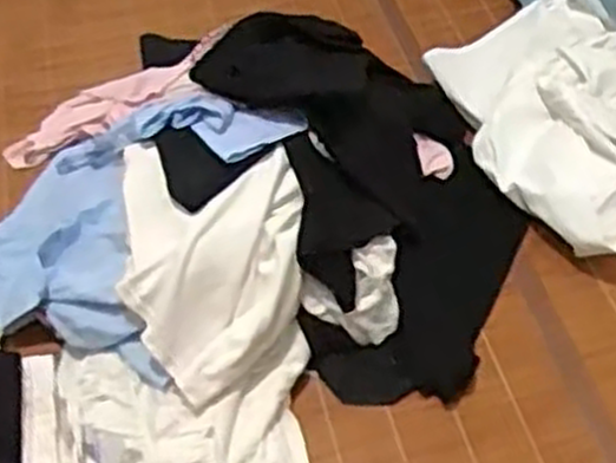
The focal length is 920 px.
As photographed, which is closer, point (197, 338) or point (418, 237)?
point (197, 338)

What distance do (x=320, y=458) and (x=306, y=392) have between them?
0.233ft

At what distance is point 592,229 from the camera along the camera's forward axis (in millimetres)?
1068

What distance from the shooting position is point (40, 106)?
52.77 inches

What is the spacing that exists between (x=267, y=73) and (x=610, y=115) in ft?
1.411

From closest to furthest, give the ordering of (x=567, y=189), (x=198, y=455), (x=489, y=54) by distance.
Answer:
1. (x=198, y=455)
2. (x=567, y=189)
3. (x=489, y=54)

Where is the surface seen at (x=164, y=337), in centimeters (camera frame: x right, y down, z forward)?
(-14.7, 10.7, 97.7)

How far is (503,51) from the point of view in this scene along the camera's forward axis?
123.8cm

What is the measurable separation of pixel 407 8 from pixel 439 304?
2.106ft

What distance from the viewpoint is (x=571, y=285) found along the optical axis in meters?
1.104

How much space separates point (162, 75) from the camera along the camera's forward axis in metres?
1.234

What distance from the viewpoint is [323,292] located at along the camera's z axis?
100.8 centimetres

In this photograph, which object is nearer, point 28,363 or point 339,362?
point 28,363

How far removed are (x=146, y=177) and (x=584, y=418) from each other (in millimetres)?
533

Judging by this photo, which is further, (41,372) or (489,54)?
(489,54)

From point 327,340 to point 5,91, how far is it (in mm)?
660

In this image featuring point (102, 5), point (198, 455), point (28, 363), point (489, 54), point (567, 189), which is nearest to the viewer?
point (28, 363)

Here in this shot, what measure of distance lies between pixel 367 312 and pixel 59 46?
0.731m

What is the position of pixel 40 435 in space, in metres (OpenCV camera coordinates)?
(-0.207, 0.156, 0.749)

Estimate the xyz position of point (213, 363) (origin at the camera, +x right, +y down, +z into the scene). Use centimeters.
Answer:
(-9.7, 13.3, 97.1)

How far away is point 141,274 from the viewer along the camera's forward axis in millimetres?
982

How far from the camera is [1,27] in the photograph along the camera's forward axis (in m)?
1.465

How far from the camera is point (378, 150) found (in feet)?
3.756
